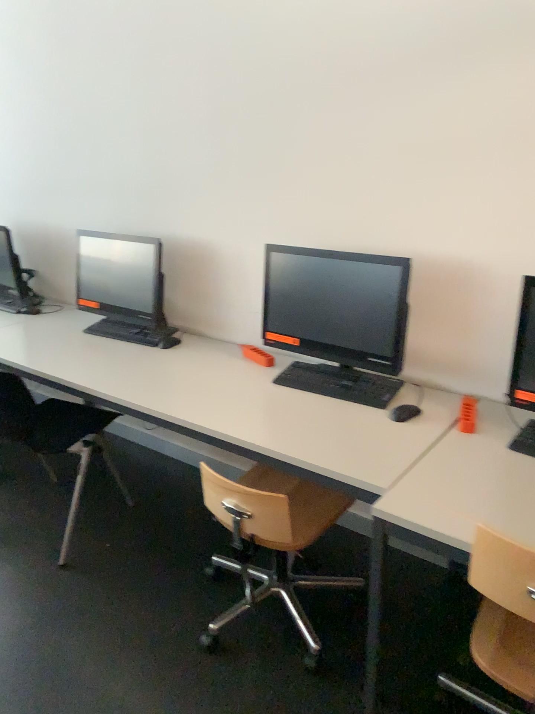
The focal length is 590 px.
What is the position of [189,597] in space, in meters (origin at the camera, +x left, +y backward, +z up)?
(0.28, -2.17, -0.90)

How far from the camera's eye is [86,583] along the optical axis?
2.25m

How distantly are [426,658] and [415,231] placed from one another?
4.59ft

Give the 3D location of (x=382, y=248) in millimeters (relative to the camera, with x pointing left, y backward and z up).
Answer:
(-416, -2139, 363)

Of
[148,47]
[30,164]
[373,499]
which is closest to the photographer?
[373,499]

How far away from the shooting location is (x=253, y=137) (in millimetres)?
2326

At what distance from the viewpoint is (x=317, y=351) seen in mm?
2311

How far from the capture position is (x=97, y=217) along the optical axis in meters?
3.05

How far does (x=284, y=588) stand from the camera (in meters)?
2.14

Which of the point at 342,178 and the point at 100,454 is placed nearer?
the point at 342,178

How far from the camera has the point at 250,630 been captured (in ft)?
6.62

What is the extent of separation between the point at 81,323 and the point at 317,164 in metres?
1.49

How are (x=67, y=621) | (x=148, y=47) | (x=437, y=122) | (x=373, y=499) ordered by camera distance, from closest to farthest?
(x=373, y=499), (x=437, y=122), (x=67, y=621), (x=148, y=47)

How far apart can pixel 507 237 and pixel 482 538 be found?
100 centimetres

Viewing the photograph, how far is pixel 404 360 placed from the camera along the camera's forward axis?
220 centimetres

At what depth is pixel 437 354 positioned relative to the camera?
2123 millimetres

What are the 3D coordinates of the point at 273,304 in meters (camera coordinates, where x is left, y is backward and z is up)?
(-0.03, -2.24, 0.17)

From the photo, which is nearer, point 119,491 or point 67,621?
point 67,621

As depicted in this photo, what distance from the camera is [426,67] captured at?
73.5 inches

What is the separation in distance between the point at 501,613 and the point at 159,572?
1287 mm

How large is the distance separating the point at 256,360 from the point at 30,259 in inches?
71.4

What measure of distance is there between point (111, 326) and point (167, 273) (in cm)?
37

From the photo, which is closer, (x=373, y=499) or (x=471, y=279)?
(x=373, y=499)
